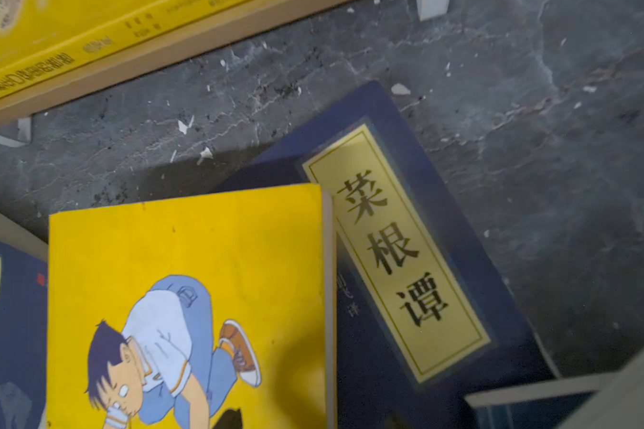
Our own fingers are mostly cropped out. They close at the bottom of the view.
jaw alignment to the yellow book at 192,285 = 4 cm to the left, 2 cm up
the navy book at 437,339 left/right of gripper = right
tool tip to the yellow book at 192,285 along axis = 4 cm
